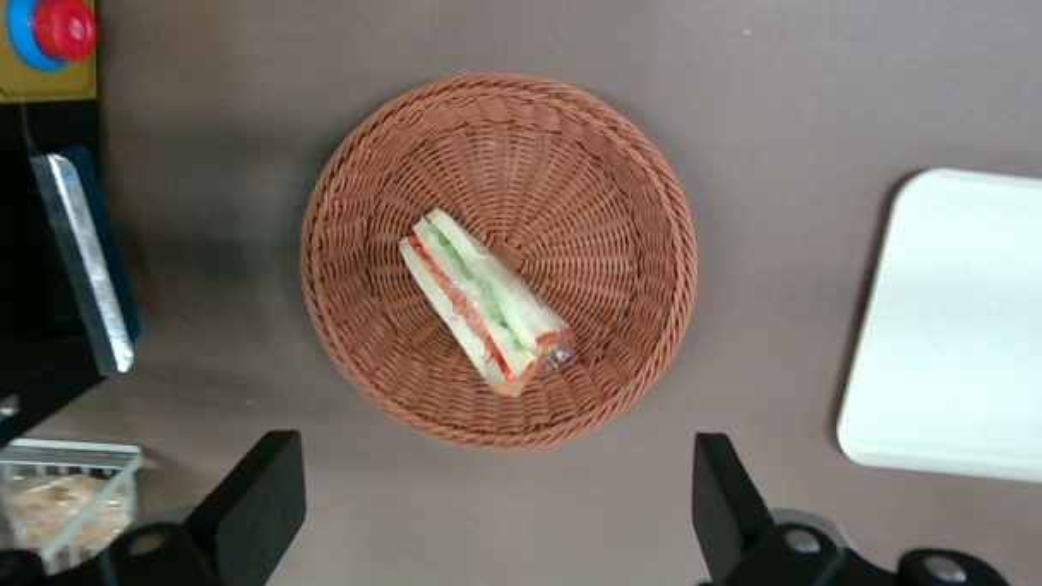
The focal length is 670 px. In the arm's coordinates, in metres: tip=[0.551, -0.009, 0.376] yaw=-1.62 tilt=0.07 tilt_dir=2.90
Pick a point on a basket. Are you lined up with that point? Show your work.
Basket: pixel (554, 180)
Spot straight below the gripper: (540, 188)
Gap right in the picture: about 0.011 m
Gap up in the picture: about 0.006 m
Picture right, in the arm's axes = (cos(yaw), sin(yaw)) = (cos(-1.62), sin(-1.62)) = (-0.049, -0.999)
Picture up, in the arm's axes = (-sin(yaw), cos(yaw)) = (0.999, -0.049)
Move = gap right * picture right + gap up * picture up = 0.011 * (-0.049, -0.999) + 0.006 * (0.999, -0.049) = (0.005, -0.011) m
Goal = tip + move = (0.551, -0.009) + (0.005, -0.011) = (0.556, -0.020) m
Length of the move = sqrt(0.005^2 + (-0.011)^2) = 0.012 m
Lined up (within 0.02 m)? 0.012 < 0.02, so yes
